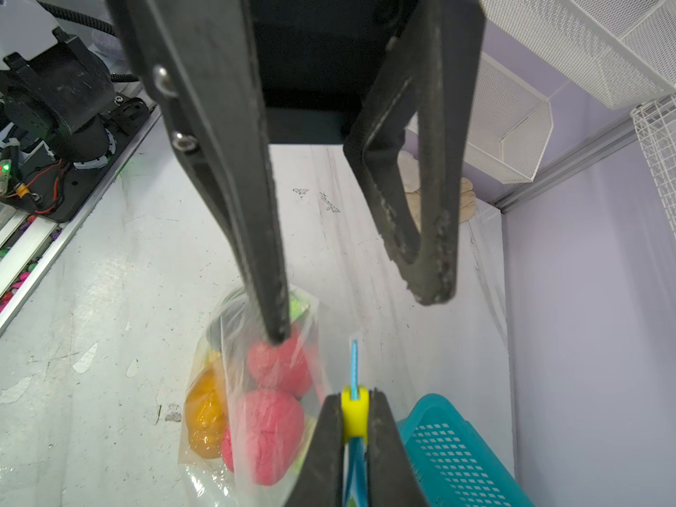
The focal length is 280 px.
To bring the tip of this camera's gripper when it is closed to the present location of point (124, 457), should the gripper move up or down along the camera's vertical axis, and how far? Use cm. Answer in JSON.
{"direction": "down", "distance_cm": 15.3}

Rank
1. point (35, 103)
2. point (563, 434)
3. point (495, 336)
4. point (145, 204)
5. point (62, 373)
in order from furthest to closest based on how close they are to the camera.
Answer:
point (495, 336) → point (563, 434) → point (145, 204) → point (62, 373) → point (35, 103)

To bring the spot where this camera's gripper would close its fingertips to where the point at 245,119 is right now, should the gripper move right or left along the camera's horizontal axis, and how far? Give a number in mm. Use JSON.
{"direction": "left", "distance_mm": 22}

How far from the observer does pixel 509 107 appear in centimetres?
47.9

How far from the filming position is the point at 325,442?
0.072 meters

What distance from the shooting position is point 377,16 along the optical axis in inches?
3.16

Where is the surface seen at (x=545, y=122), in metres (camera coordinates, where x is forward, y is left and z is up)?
(0.440, -0.338, 0.199)

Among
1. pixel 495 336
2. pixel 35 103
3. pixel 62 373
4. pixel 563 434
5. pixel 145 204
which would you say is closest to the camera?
pixel 35 103

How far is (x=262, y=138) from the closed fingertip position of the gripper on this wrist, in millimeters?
81

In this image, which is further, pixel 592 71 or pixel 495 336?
pixel 495 336

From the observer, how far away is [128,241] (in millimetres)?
383

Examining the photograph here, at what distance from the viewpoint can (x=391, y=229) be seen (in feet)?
0.333

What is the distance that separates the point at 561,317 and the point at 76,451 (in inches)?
27.56

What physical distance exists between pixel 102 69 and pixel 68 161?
0.130 m

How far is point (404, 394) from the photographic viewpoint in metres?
0.442

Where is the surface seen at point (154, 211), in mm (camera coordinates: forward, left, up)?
(406, 253, 55)

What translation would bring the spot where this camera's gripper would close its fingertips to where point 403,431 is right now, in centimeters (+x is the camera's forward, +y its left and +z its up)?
(22.2, -7.0, -13.7)

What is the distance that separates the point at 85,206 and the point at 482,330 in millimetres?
648

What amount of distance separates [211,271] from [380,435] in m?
0.381

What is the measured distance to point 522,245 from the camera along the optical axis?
0.623 metres

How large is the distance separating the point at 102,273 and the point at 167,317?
90 mm

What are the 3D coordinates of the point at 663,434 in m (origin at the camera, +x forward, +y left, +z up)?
(0.338, -0.403, -0.209)

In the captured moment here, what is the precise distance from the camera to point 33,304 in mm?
333

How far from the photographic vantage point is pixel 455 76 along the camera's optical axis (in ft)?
0.242

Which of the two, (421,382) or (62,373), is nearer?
(62,373)

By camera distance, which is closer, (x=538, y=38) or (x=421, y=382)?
(x=538, y=38)

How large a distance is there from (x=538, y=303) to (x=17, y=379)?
2.499ft
